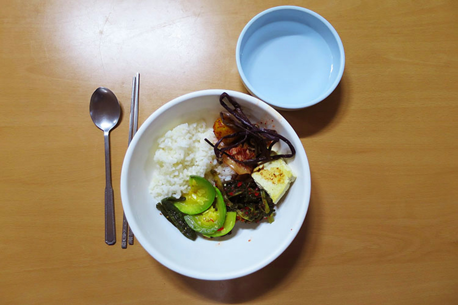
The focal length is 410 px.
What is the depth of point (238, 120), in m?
0.47
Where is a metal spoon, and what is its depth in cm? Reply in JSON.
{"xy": [105, 122], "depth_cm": 53.4}
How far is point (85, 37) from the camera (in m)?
0.55
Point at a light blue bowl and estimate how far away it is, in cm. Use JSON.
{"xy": [290, 57], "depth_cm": 53.4}
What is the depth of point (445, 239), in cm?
56.2
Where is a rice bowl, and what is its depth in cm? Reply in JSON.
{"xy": [202, 248], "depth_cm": 50.1}
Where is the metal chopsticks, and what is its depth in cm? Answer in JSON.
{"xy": [132, 132], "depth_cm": 53.5}
